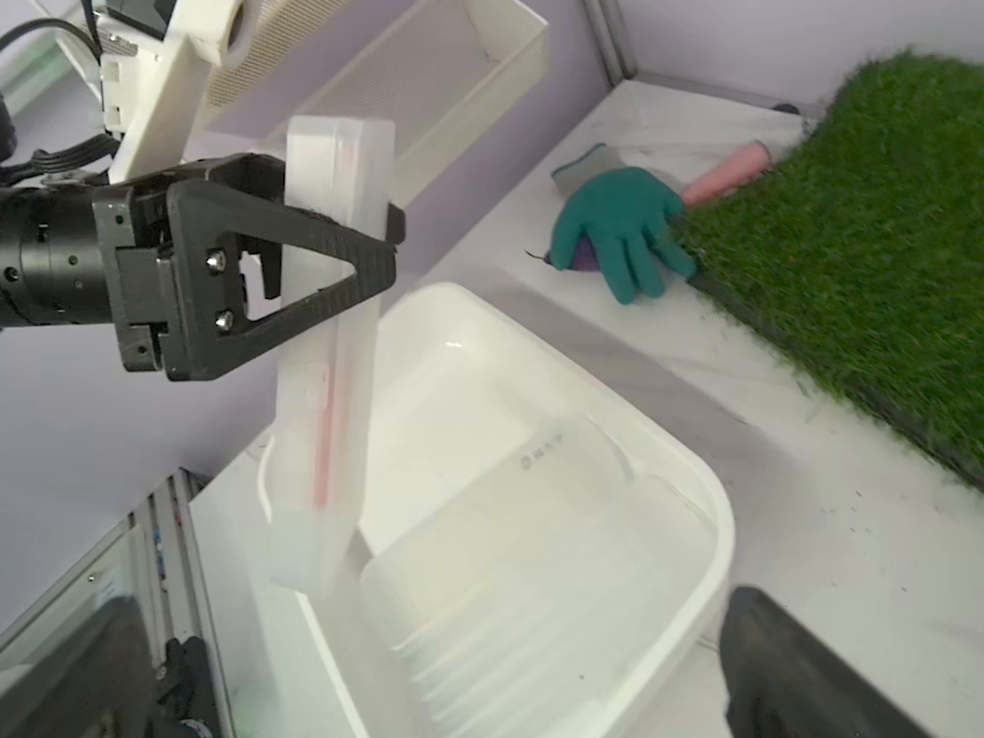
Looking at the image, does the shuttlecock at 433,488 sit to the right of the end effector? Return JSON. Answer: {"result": null}
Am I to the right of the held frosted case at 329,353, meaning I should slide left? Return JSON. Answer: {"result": true}
